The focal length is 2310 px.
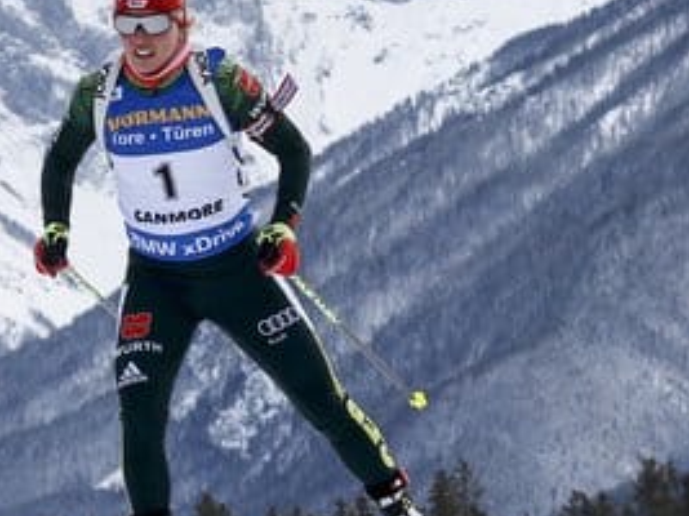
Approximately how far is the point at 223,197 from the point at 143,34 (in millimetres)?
1130

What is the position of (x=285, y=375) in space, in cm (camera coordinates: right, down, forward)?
(-37, 73, 1434)

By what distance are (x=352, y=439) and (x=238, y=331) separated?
102 centimetres

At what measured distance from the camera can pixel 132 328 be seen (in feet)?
47.4

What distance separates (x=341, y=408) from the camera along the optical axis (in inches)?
567

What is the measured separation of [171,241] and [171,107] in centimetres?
84

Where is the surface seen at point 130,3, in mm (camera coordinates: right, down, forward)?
(-1313, -1560, 14089)

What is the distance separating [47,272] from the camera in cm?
1519

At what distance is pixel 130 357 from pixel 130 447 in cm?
56

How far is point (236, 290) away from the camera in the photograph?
14357mm

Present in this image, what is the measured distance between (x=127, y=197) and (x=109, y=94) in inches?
26.1

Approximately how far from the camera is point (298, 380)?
1435cm

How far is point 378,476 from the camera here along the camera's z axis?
14735 millimetres

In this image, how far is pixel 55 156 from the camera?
1509 centimetres

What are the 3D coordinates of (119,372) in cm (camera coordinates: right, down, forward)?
(-141, 72, 1448)

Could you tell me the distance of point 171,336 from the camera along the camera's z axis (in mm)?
14454

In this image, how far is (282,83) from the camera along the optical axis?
14443 mm

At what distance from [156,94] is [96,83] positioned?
0.50 metres
